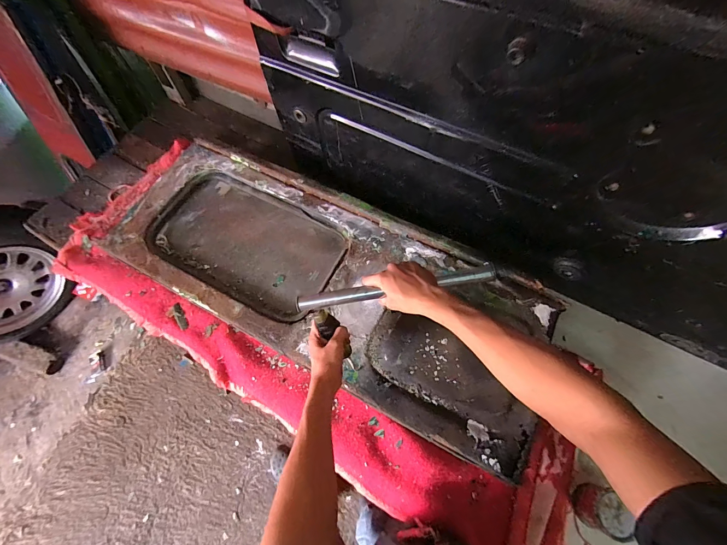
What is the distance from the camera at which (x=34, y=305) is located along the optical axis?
1.45 meters

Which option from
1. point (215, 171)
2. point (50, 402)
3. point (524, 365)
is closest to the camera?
point (524, 365)

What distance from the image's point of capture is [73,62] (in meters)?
0.89

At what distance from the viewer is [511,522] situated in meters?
0.56

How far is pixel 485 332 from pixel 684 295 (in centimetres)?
48.3

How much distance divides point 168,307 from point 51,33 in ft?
2.57

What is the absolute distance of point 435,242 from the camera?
0.73 m

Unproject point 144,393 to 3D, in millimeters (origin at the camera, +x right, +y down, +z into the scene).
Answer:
(-883, 487, 1306)

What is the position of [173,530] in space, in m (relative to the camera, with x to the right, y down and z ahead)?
(-0.656, 0.890, 1.118)

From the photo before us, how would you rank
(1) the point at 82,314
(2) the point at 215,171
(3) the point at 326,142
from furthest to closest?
(1) the point at 82,314
(2) the point at 215,171
(3) the point at 326,142

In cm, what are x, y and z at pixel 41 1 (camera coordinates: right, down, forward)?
(-82.8, -69.8, 83.5)

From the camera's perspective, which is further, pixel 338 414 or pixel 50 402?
pixel 50 402

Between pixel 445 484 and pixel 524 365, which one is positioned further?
pixel 445 484

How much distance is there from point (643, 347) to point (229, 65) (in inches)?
46.50

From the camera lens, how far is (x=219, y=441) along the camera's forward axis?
4.047 ft

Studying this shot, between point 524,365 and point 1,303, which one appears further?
point 1,303

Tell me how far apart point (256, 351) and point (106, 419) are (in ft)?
3.38

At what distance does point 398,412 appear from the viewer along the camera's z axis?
60.0 centimetres

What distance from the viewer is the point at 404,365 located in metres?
0.63

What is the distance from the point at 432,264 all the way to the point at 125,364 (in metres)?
1.37

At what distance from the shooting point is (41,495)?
3.822ft

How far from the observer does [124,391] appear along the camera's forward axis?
131.0 centimetres

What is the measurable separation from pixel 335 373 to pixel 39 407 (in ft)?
5.40
